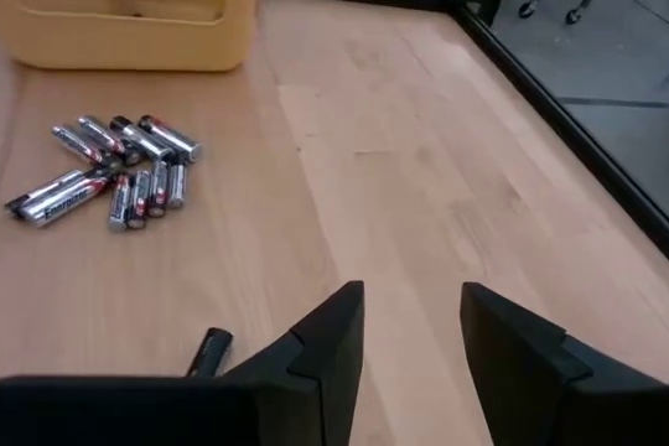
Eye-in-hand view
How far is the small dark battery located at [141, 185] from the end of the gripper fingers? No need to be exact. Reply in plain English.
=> It's 22 cm.
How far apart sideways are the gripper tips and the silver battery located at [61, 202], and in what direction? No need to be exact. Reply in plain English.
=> Should be 20 cm left.
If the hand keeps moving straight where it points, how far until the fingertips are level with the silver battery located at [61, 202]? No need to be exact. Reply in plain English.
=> Something like 13 cm.
